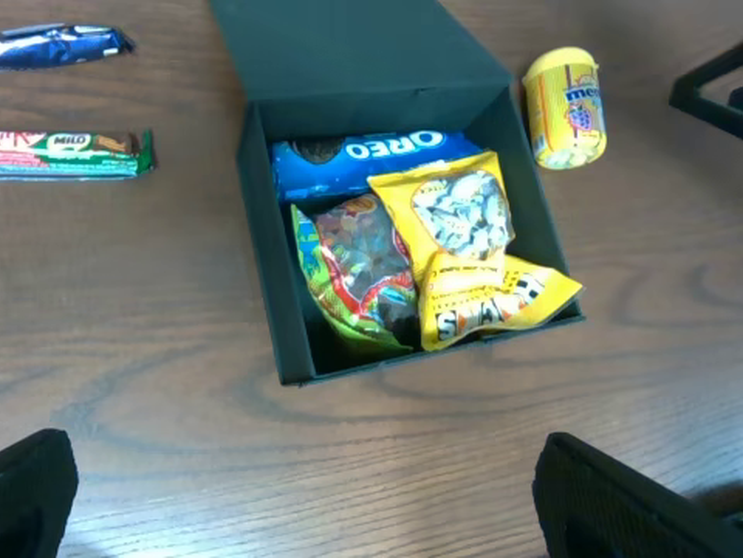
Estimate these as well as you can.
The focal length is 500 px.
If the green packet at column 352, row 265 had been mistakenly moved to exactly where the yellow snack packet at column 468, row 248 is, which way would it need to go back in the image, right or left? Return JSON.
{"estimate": "left"}
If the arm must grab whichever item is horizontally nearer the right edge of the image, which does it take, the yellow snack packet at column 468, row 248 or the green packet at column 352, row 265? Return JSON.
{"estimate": "the yellow snack packet"}
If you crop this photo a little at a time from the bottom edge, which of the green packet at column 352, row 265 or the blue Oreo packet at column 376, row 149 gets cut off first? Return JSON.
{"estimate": "the green packet"}
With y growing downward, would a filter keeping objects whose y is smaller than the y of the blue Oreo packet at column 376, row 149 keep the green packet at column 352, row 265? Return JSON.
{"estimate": "no"}
